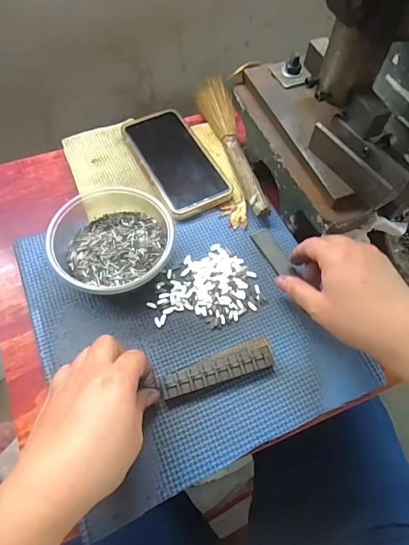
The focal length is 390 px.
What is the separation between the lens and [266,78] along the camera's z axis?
426 mm

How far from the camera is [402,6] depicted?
0.260 meters

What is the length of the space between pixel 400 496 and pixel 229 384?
24.6cm

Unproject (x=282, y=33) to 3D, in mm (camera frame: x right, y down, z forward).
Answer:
(120, -370, 601)

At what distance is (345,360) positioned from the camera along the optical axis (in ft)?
1.157

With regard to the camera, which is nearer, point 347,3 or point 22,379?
point 347,3

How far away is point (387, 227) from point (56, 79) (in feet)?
1.730

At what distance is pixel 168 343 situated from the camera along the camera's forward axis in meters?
0.355

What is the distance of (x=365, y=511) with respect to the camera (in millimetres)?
407

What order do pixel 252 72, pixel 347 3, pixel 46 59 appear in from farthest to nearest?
pixel 46 59, pixel 252 72, pixel 347 3

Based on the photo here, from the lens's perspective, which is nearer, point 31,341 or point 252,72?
point 31,341

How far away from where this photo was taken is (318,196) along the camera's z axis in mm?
362

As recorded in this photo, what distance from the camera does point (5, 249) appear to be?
1.352 ft

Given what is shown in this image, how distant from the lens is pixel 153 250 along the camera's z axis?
36.8cm

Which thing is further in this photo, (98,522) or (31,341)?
(31,341)

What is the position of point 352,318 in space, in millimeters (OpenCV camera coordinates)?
(110, 35, 290)

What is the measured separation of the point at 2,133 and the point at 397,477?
731mm

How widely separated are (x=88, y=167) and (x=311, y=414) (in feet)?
1.177

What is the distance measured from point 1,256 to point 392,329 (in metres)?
0.375

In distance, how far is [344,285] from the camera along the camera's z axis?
29.5 cm

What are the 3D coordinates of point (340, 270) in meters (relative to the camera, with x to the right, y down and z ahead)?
(0.105, -0.001, 0.300)

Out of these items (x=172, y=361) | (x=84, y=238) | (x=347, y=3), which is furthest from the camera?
(x=84, y=238)

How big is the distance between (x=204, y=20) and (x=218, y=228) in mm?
364
